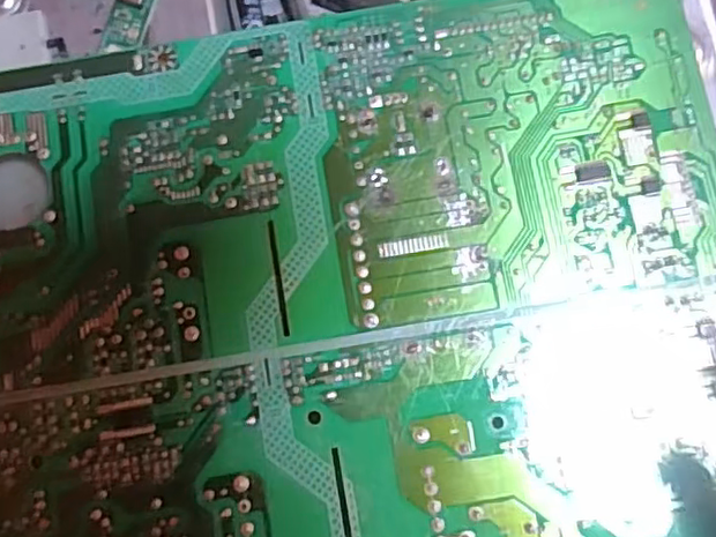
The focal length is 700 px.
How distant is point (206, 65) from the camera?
0.213m

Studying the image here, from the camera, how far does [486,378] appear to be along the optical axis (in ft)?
0.678

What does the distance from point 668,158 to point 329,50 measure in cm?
10.8

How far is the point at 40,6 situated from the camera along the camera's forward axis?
0.228 metres

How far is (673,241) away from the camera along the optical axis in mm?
212

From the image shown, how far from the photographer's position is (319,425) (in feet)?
0.673

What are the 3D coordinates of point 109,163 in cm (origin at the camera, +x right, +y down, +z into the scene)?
(-7.7, -3.2, 21.1)

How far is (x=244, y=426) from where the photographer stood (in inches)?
8.03

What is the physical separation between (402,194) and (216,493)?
0.333 ft

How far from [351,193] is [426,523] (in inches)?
3.78

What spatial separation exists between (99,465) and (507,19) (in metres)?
0.181

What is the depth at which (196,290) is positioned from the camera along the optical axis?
0.682 ft

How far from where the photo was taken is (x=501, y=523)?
20.3 cm

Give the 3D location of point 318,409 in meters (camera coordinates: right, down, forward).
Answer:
(-0.012, 0.040, 0.205)

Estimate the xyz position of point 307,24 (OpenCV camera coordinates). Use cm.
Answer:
(-1.6, -7.7, 21.6)

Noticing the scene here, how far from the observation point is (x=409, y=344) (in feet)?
0.681

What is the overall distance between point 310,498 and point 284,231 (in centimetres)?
7.6

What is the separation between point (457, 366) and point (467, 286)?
0.076 ft
